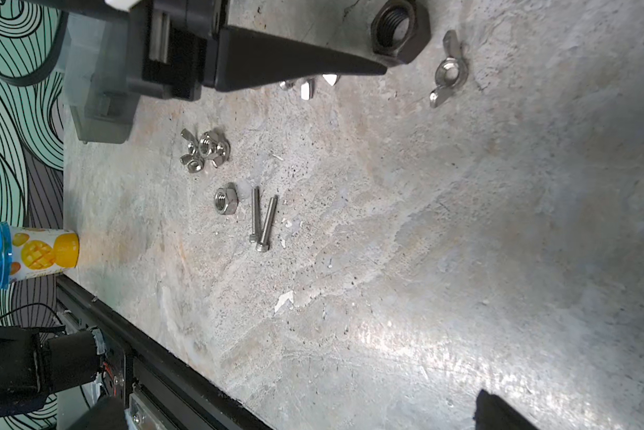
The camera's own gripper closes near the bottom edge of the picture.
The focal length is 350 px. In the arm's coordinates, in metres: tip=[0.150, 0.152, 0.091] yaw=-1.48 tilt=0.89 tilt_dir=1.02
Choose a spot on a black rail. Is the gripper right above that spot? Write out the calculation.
Black rail: pixel (215, 394)
Going straight down, the gripper lands at: (434, 339)
Offset right in the image ≈ -0.184 m
Offset up in the image ≈ -0.083 m
Image right, in the arm's axes = (cos(yaw), sin(yaw)) = (cos(-1.48), sin(-1.48)) = (0.091, -0.996)
Image up, in the arm's axes = (-sin(yaw), cos(yaw)) = (0.996, 0.091)
Move = offset right * image right + offset up * image up = -0.184 * (0.091, -0.996) + (-0.083) * (0.996, 0.091) = (-0.099, 0.176) m
New position = tip + move = (0.150, 0.152) + (-0.099, 0.176) = (0.051, 0.328) m
Distance to move = sqrt((-0.099)^2 + 0.176^2) = 0.202 m
Lined up (within 0.02 m)? 0.202 >= 0.02, so no
